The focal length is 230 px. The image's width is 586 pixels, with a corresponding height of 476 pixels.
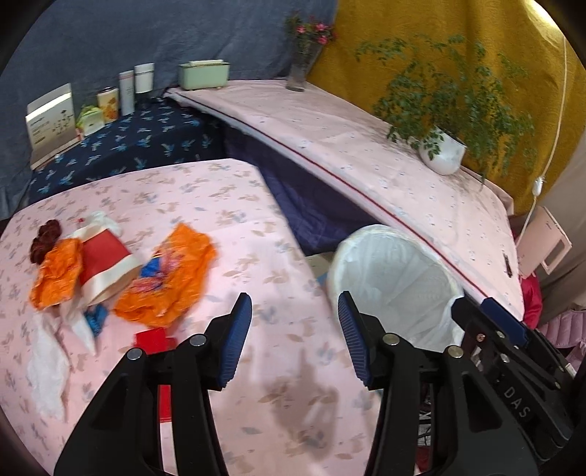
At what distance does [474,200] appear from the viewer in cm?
58.3

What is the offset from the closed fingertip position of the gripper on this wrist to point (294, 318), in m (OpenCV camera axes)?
(0.001, 0.060, 0.121)

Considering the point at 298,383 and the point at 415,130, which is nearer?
the point at 298,383

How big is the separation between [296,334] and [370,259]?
0.783 feet

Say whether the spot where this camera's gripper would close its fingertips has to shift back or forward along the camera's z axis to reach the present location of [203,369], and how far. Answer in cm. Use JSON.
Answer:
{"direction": "back", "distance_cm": 6.6}

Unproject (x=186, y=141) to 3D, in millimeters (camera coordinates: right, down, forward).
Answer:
(-362, -325, 653)

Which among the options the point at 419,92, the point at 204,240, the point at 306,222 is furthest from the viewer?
the point at 306,222

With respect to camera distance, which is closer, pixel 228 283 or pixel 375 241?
pixel 228 283

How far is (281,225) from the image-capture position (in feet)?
1.137

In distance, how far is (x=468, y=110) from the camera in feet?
1.493

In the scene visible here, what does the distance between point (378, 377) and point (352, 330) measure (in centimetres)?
3.1

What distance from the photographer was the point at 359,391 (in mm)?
202

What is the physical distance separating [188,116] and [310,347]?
2.652ft

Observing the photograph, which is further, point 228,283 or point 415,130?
point 415,130

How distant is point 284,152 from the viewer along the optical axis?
485mm

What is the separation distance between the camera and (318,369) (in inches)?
8.51

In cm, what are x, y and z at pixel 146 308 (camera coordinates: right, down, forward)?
(-15.4, 7.4, 19.1)

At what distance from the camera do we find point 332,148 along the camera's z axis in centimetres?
49.3

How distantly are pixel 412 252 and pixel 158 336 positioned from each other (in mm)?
416

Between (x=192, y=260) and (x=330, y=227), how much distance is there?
0.550 meters

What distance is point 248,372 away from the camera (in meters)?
0.201

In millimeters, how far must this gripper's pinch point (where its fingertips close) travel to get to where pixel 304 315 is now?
138

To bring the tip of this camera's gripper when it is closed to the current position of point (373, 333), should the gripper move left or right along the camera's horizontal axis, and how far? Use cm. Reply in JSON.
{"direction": "right", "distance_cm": 3.3}

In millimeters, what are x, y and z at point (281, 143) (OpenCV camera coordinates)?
(-28, -215, 485)

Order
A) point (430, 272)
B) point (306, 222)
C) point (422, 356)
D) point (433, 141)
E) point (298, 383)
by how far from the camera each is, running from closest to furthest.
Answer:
point (422, 356) < point (298, 383) < point (430, 272) < point (433, 141) < point (306, 222)

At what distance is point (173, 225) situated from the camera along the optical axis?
0.993ft

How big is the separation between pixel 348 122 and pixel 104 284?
0.809 m
